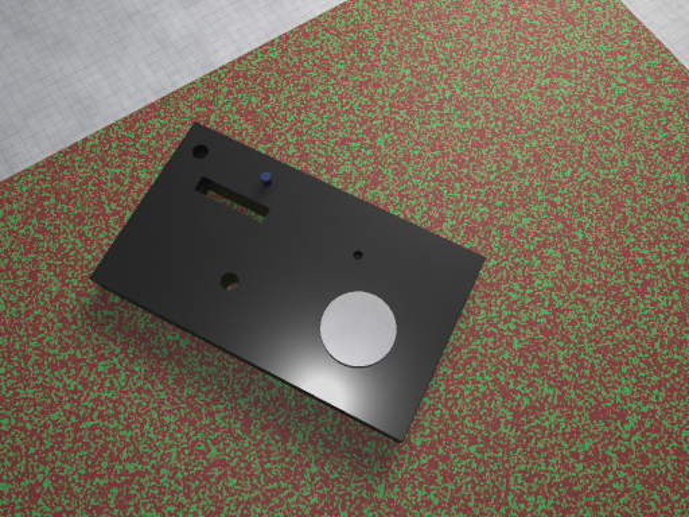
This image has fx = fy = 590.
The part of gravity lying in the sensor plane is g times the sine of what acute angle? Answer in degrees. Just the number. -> 19
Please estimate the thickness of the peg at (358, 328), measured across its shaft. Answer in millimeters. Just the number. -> 43
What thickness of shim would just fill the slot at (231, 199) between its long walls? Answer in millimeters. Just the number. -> 11
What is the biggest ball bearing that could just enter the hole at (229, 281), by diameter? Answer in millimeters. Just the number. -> 11
